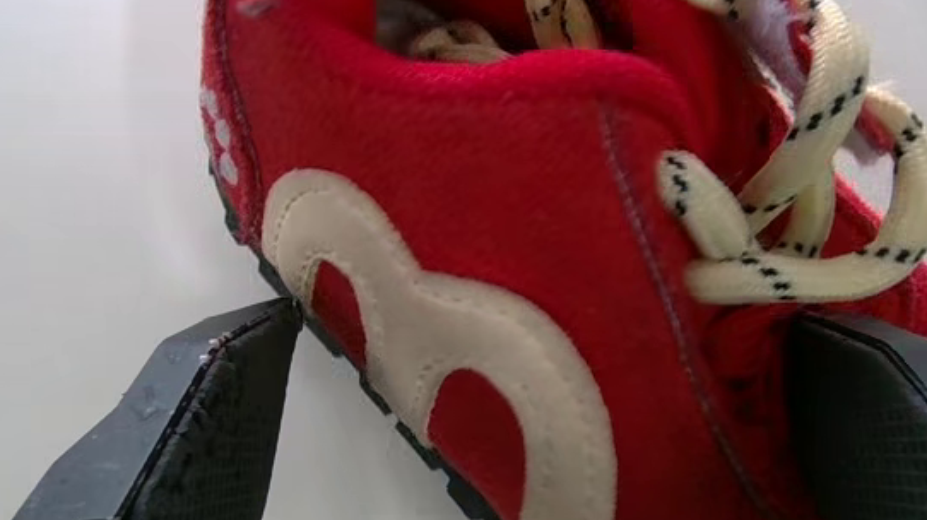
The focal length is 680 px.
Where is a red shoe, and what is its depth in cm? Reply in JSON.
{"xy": [515, 233], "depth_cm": 7.3}
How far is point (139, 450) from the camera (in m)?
0.061
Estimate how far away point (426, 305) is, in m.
0.081
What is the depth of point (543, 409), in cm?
7.8
